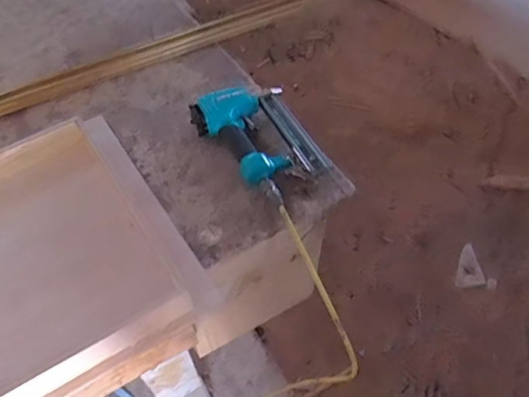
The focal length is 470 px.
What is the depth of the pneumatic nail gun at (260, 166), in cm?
80.0
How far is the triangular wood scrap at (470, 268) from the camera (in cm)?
161.5
